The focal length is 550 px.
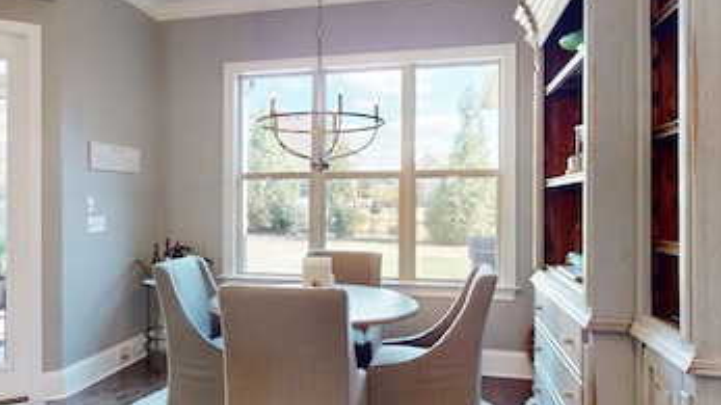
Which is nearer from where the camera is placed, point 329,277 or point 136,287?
point 329,277

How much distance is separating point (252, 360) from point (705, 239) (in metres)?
1.58

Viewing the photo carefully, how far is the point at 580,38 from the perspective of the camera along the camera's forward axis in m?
2.57

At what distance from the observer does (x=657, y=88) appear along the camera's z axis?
80.6 inches

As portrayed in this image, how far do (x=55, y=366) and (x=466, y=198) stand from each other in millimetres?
3120

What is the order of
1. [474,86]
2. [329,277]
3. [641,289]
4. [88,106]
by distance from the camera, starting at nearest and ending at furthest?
[641,289] → [329,277] → [88,106] → [474,86]

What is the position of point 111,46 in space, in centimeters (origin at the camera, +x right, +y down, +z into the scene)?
(-187, -116, 391)

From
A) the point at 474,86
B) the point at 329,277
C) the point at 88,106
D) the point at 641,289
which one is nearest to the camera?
the point at 641,289

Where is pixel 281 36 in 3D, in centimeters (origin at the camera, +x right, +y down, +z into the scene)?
(-66, -135, 440)

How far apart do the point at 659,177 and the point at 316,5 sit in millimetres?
3048

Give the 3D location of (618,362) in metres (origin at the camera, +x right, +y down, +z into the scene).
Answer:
(0.90, 0.57, 2.07)

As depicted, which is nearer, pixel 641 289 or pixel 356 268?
pixel 641 289

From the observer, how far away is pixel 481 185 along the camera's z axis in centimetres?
428

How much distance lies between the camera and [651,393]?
1.94m

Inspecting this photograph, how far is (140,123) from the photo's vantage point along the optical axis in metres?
4.31

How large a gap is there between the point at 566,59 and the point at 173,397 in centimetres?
291

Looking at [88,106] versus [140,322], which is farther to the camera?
[140,322]

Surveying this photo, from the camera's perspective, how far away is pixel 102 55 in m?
3.81

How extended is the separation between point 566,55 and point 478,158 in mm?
1158

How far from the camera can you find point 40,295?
3.33 meters

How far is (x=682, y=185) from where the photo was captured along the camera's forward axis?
1.62 m

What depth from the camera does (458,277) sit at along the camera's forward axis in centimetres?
429

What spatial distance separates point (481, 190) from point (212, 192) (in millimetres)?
2138
